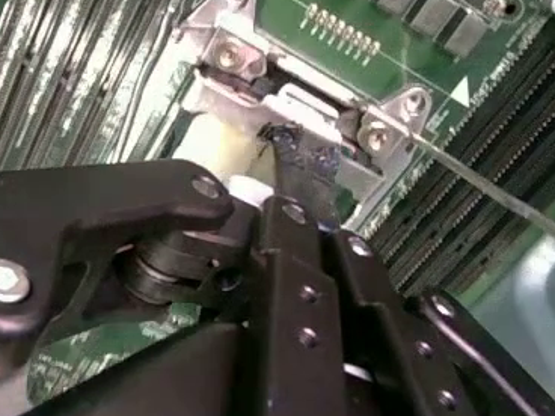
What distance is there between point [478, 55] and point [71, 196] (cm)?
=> 11.6 centimeters
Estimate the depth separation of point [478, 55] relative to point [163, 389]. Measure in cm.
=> 8.9 centimeters
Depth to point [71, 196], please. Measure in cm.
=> 9.0 centimeters
